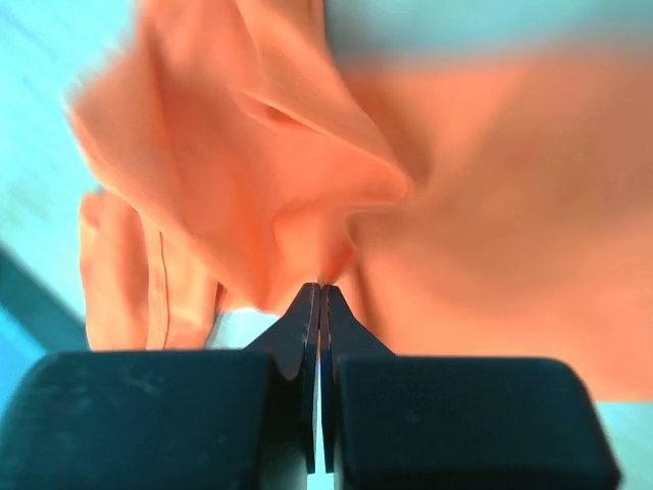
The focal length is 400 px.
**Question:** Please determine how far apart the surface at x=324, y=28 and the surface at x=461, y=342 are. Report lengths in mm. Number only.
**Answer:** 167

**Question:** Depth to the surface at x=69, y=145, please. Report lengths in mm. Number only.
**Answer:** 318

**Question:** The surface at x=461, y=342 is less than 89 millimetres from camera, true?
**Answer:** no

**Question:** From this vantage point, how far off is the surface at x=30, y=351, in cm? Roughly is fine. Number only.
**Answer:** 50

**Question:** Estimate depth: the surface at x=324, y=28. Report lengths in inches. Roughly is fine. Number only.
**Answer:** 7

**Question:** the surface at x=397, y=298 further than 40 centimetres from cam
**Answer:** no

